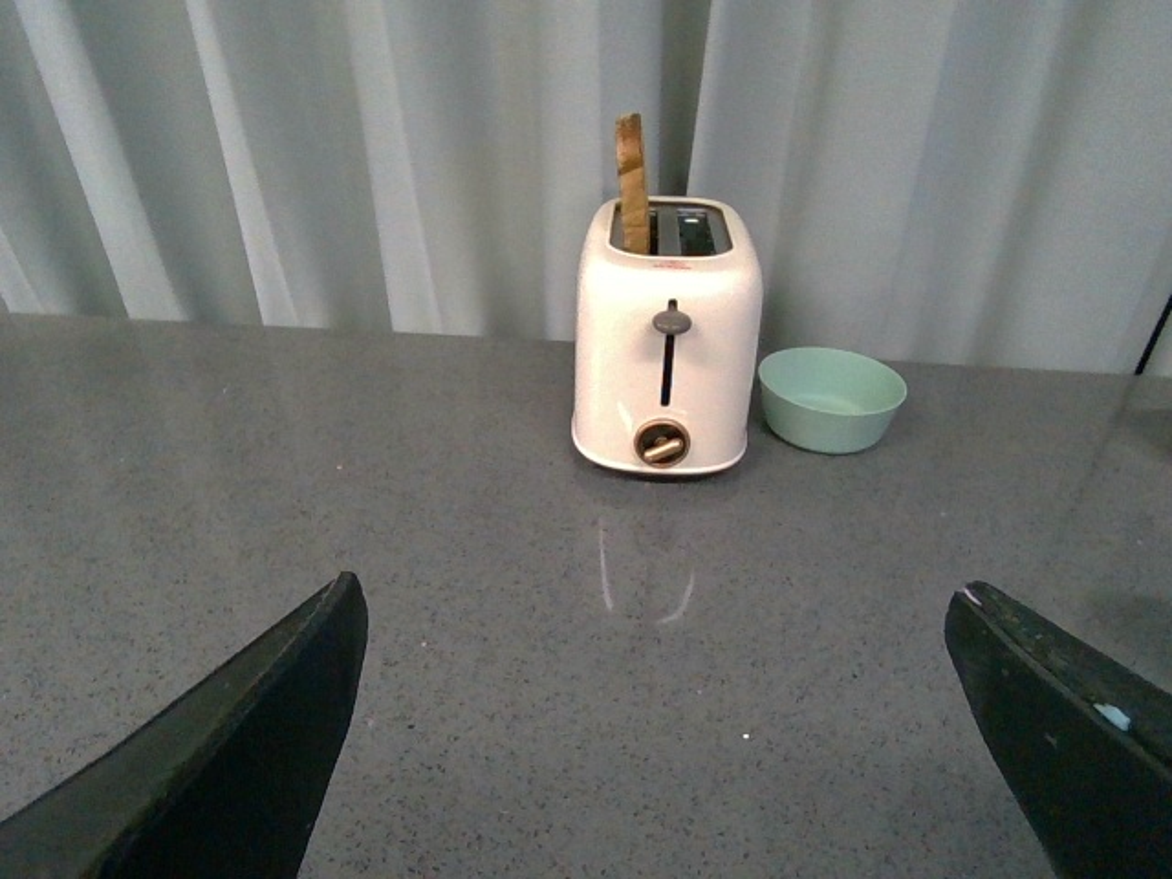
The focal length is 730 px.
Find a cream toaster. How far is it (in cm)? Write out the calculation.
Pixel: (669, 319)
Edge pixels: (577, 332), (757, 339)
Size in pixels = √((757 − 577)² + (339 − 332)²) = 180 px
Physical size ≈ 12.3 cm
Distance from the camera = focal length × physical size / size in pixels = 730 × 12.3 / 180 = 49.9 cm
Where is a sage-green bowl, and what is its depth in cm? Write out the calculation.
Pixel: (839, 420)
Edge pixels: (762, 401), (903, 401)
Size in pixels = 903 − 762 = 141 px
Physical size ≈ 11.5 cm
Distance from the camera = focal length × physical size / size in pixels = 730 × 11.5 / 141 = 59.5 cm
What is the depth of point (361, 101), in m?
0.662
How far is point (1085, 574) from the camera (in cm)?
47.5
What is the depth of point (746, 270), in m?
0.486
